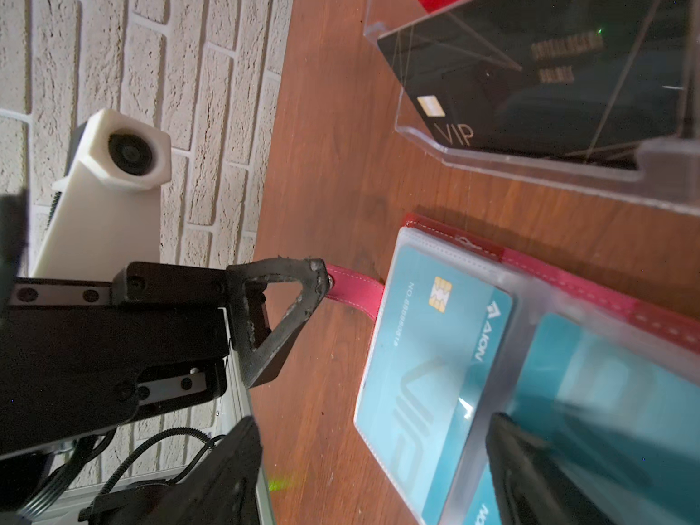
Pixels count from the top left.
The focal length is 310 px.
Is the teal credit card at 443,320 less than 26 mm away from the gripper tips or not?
No
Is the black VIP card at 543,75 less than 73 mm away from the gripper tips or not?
No
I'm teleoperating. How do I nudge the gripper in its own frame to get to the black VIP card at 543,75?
41 mm right / 91 mm up / 19 mm forward
